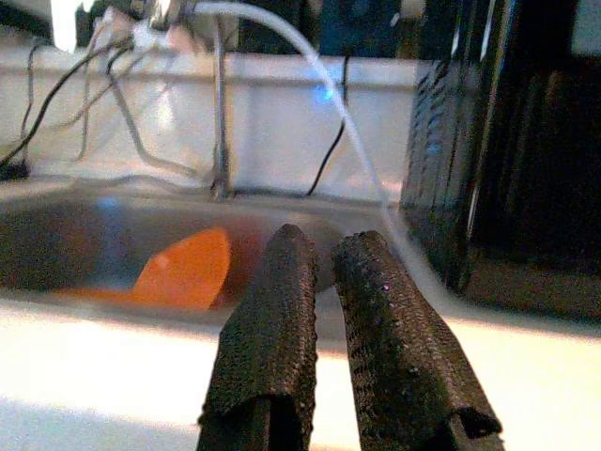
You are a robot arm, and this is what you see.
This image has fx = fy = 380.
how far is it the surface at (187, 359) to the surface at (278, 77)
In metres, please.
0.507 m

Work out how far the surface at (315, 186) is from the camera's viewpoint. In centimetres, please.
64.5 cm

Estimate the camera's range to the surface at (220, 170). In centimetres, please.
61.0 cm

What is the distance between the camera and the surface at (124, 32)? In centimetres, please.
61.9 cm

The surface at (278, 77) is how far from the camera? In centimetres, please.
60.3 cm

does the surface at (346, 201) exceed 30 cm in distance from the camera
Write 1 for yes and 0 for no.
1

